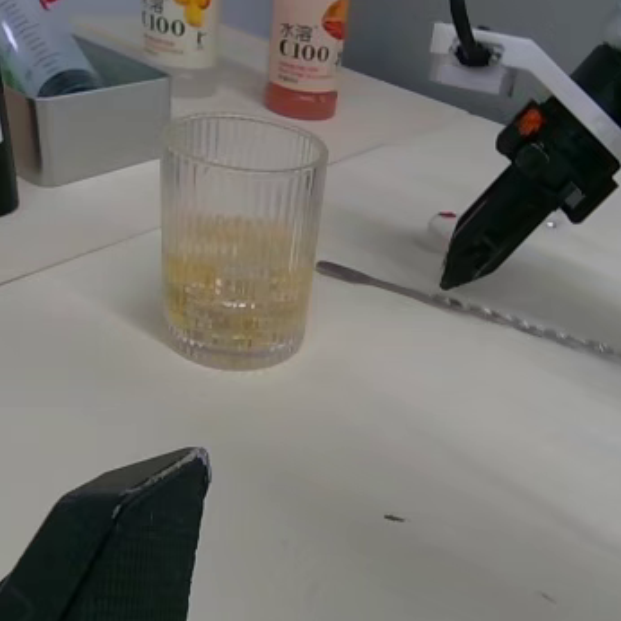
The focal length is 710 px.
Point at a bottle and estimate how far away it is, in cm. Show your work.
Location: (309, 9)
Endpoints: (271, 36), (344, 45)
Apparent size = √((344 - 271)² + (45 - 36)²) = 74 px
Real size ≈ 6.1 cm
Depth = focal length · real size / apparent size = 710 · 6.1 / 74 = 58.5 cm
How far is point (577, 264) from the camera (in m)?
0.47
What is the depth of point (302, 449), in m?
0.29
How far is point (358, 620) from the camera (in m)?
0.23
